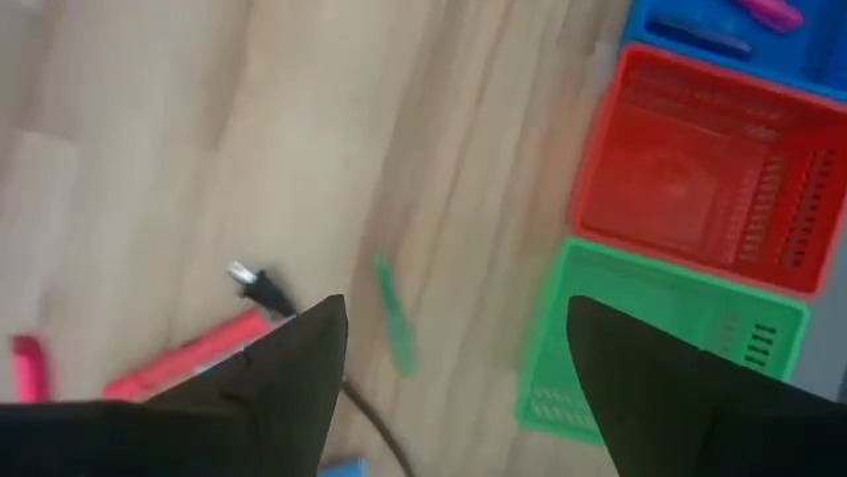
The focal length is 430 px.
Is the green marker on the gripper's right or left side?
left
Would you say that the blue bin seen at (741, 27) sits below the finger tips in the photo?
no
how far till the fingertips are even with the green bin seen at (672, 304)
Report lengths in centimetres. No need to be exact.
17 centimetres
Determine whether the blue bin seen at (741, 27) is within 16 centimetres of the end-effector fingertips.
no
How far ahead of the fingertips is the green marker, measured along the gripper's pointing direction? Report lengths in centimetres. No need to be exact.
17 centimetres
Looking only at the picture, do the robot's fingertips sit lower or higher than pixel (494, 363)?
higher
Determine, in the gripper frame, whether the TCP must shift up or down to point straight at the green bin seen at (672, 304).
down
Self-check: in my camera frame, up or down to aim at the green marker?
down
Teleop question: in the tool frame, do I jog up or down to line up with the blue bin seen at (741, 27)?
up
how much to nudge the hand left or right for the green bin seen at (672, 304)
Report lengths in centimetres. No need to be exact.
17 centimetres to the right
